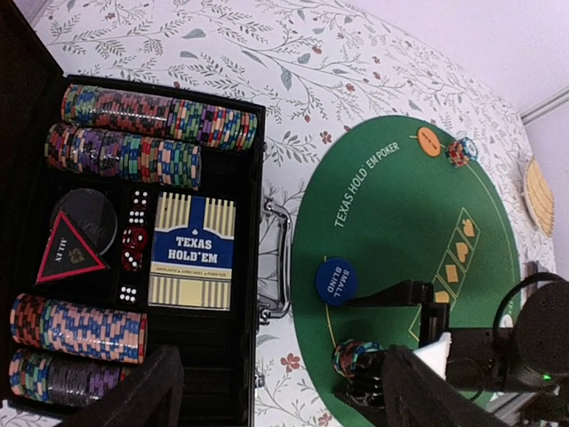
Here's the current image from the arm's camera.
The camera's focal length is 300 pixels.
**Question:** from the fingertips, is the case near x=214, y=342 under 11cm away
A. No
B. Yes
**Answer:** A.

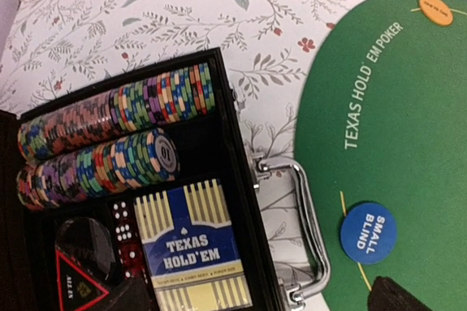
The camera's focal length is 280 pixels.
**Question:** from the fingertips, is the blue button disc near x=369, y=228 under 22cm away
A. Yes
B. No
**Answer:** A.

